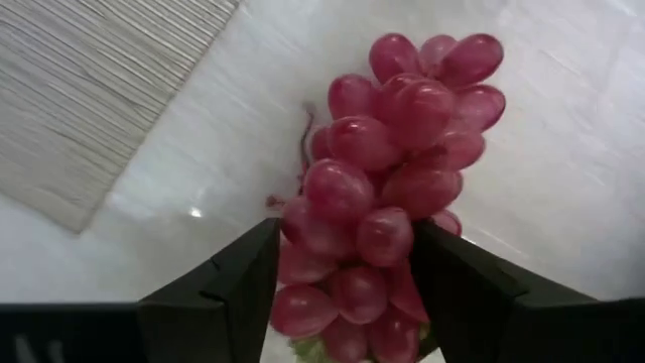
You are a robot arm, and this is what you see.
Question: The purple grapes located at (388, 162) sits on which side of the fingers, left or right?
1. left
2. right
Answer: 2

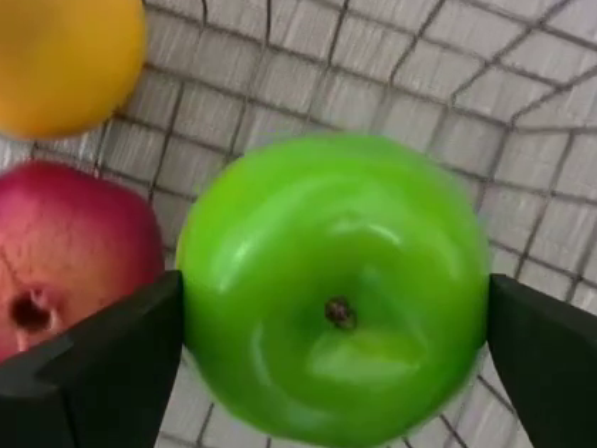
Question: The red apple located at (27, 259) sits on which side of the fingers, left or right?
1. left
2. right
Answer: 1

